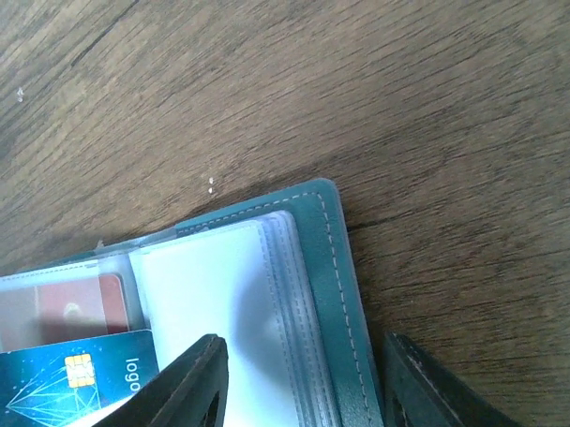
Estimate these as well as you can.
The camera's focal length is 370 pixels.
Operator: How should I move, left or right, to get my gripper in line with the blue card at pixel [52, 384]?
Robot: Left
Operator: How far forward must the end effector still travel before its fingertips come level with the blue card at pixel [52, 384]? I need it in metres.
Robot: ~0.014 m
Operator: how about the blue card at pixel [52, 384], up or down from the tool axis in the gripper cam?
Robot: Down
